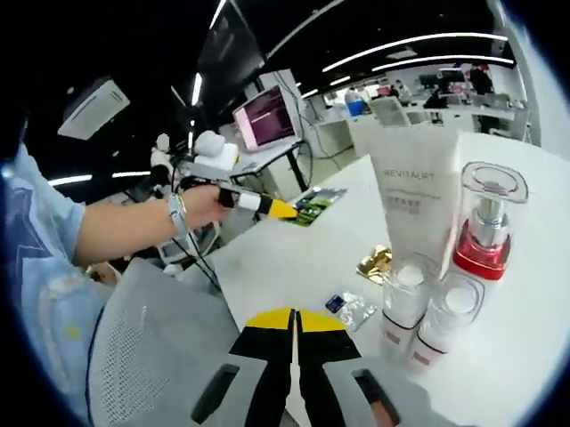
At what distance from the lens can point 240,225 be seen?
1.783 metres

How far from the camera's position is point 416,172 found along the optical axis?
0.279ft

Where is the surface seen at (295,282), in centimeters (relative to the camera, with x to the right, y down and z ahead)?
(-0.3, 9.1, 27.8)

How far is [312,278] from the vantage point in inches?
10.66

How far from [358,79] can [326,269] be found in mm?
5481

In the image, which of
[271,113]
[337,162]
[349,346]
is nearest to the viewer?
[349,346]

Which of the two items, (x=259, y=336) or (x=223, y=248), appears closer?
(x=259, y=336)

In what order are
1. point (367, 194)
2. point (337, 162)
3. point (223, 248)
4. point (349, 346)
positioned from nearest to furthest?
point (349, 346), point (367, 194), point (223, 248), point (337, 162)

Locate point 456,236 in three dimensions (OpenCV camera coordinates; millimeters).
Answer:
(89, 7, 77)

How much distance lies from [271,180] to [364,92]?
415.8 centimetres

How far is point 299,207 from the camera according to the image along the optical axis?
0.482 metres

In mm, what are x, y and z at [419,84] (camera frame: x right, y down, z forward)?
(2883, -3270, 2789)

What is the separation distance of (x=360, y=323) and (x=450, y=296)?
143mm

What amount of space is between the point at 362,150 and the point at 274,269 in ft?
9.527

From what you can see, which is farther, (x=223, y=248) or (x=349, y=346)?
(x=223, y=248)

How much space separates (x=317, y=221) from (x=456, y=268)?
0.332 meters

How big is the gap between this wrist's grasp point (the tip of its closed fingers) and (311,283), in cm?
14.1

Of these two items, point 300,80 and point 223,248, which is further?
point 300,80

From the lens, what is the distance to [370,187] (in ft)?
1.442

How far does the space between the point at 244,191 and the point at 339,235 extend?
181mm

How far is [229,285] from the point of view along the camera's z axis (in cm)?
32.8

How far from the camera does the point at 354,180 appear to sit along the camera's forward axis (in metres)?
0.512

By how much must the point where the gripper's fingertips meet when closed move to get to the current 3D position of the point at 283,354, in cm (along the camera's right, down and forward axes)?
(-1.7, -0.4, -6.8)

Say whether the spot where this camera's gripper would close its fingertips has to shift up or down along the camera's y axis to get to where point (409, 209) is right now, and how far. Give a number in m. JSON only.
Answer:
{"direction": "up", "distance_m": 0.064}

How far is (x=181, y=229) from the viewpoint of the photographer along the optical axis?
24.8 cm

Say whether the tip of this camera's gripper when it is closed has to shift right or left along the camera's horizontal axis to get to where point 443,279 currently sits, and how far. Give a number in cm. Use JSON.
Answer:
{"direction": "right", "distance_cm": 6.5}

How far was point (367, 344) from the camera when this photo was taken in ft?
0.518
